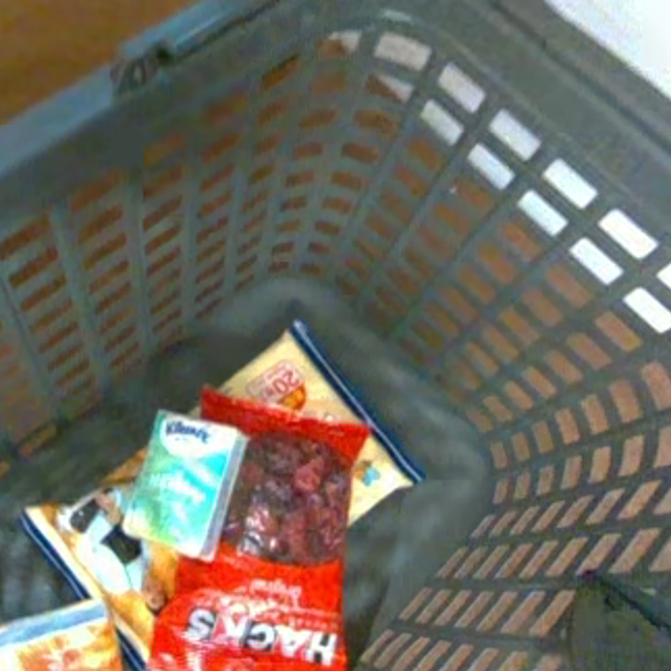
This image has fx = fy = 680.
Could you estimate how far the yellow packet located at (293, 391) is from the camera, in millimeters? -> The depth is 448 mm.
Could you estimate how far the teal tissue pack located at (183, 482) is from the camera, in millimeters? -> The depth is 373 mm.
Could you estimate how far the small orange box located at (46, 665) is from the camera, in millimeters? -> The depth is 363 mm.
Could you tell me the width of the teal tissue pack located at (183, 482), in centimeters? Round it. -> Close to 5 cm.
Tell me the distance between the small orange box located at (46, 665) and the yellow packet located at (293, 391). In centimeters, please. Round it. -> They're about 22 cm apart.
